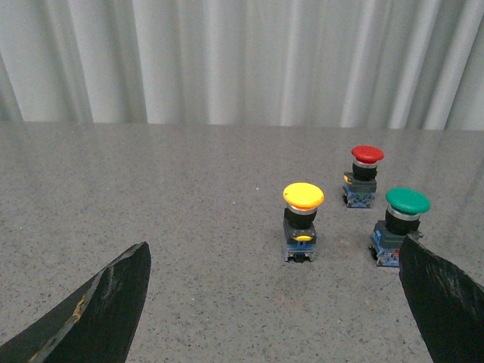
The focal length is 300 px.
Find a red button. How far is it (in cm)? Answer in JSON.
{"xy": [367, 154], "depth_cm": 36.4}
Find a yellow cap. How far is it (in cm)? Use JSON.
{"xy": [303, 196], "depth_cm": 28.2}
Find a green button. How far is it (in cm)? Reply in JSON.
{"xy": [407, 200], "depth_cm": 26.9}
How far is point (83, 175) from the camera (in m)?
0.48
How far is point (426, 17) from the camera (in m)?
0.57
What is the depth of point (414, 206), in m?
0.26
